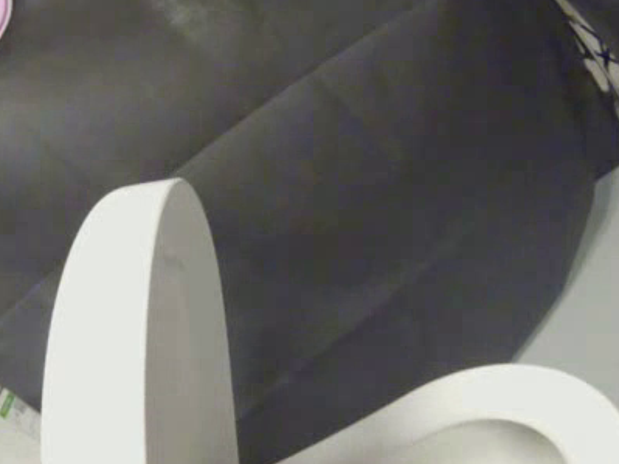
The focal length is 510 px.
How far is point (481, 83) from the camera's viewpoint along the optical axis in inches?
30.20

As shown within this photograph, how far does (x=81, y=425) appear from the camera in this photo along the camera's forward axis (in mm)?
124

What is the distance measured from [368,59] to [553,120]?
0.390 m

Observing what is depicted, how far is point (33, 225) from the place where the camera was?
22.11 inches

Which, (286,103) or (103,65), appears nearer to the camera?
(103,65)

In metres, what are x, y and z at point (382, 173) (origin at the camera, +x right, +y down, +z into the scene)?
(0.105, -0.096, 0.710)

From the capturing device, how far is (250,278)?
65.6 cm

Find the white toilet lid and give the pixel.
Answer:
(140, 384)

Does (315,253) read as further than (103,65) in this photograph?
Yes

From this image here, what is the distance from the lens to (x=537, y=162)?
824 millimetres

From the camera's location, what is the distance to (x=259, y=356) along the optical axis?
0.670 meters

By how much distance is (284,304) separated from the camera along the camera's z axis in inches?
26.63

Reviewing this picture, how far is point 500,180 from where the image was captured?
79.1 centimetres

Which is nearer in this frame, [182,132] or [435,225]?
[182,132]

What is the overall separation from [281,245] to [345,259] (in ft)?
0.309

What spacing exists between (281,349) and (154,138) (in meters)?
0.361

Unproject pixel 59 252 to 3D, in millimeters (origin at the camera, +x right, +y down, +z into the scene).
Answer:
(-306, 20, 576)

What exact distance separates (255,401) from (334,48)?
0.577 meters
